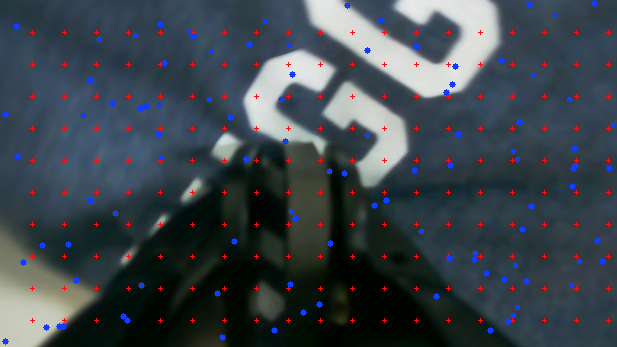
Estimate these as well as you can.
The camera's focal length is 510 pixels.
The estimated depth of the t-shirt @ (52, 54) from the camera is 11.1 centimetres.
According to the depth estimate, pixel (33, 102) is 10.9 centimetres from the camera.
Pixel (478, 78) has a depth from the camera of 12.7 centimetres.
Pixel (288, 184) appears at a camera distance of 9.5 centimetres.
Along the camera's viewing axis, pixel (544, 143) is 12.4 centimetres out.
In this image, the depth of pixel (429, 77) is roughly 12.7 centimetres.
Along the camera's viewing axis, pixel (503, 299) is 12.8 centimetres out.
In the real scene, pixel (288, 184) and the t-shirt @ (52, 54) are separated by 6.2 centimetres, point to point.
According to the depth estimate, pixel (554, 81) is 12.8 centimetres from the camera.
